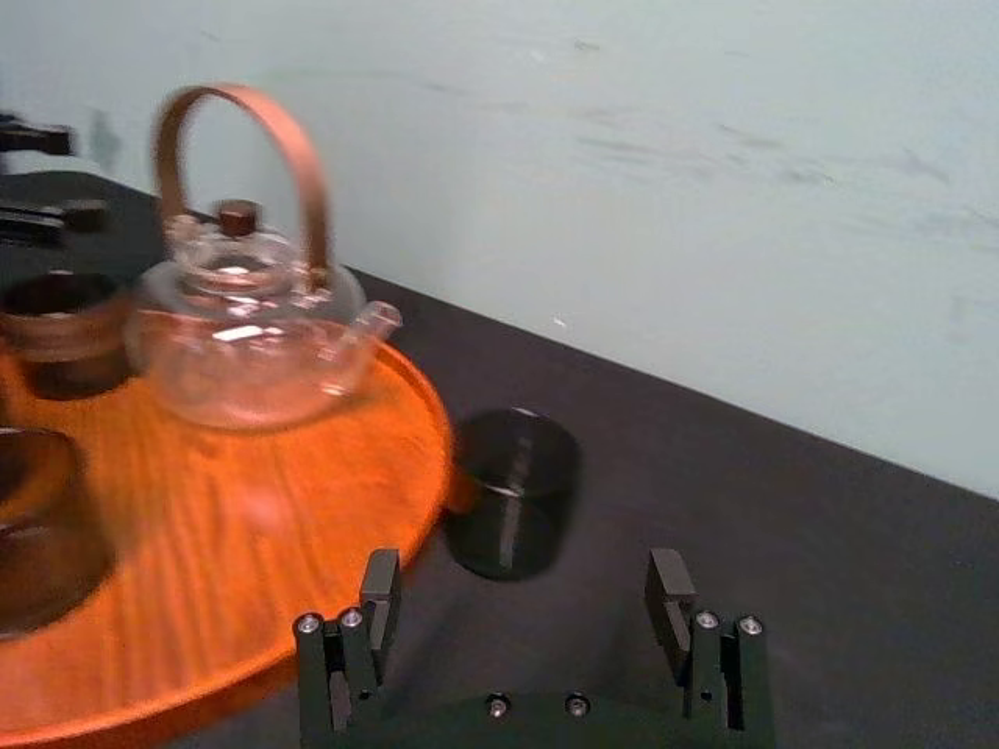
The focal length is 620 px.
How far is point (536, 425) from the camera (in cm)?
32.0
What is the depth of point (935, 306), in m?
0.377
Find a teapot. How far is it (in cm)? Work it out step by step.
Pixel: (244, 342)
Endpoints: (159, 131), (308, 416)
Apparent size = sqrt((308 - 159)**2 + (416 - 131)**2) = 322 px
True size ~ 18.4 cm
Distance = focal length * true size / apparent size = 620 * 18.4 / 322 = 35.4 cm
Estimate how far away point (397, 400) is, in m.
0.412
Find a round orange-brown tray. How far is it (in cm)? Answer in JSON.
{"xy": [241, 531], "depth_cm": 30.2}
